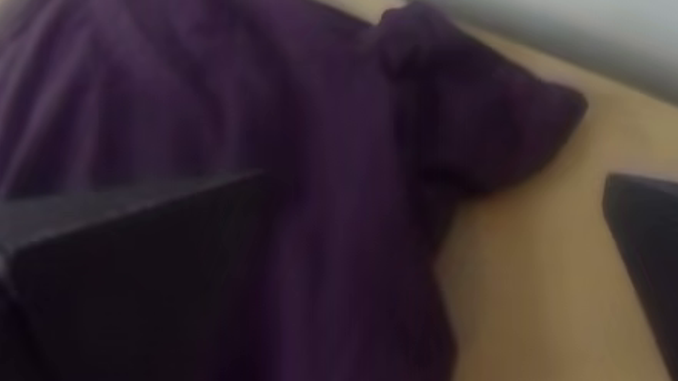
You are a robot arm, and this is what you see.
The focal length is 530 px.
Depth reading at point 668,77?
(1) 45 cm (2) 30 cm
1
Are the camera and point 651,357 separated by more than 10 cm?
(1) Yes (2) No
1
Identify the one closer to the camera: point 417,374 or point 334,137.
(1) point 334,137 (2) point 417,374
2
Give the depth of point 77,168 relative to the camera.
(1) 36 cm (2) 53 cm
1
